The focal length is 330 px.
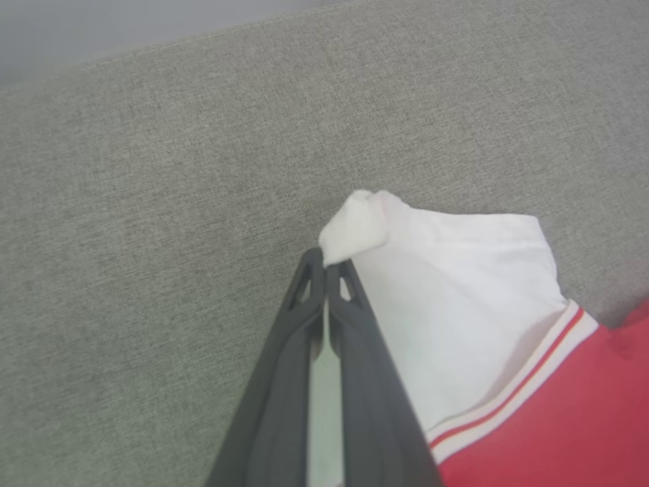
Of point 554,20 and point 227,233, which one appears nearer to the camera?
point 227,233

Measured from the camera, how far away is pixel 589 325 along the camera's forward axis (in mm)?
156

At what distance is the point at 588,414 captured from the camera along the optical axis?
0.517 ft

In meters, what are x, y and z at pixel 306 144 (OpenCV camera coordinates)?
(-0.009, -0.051, 0.171)

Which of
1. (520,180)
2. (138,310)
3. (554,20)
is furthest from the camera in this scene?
(554,20)

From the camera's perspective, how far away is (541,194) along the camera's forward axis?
177mm

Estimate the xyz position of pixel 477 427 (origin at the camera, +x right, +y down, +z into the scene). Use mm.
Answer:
(69, 83, 147)

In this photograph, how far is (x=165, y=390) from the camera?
148mm

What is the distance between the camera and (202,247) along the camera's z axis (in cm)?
15.8

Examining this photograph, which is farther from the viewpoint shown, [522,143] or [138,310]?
[522,143]

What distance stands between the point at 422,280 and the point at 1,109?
0.227 metres

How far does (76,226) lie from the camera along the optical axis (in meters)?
0.156

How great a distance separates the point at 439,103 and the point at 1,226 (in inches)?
8.92

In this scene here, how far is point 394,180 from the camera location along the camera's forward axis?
6.71 inches

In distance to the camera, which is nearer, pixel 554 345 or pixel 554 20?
pixel 554 345

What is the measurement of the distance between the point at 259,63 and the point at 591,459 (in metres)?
0.268

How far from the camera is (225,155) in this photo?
0.167 m

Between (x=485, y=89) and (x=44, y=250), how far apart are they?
0.243 m

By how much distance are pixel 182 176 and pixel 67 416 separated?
0.115 metres

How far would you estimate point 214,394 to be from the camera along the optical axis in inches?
5.88

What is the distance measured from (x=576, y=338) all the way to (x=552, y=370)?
0.020 metres

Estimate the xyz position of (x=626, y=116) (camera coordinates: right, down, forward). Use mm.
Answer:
(192, -81, 193)

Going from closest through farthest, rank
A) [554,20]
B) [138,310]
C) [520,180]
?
[138,310], [520,180], [554,20]
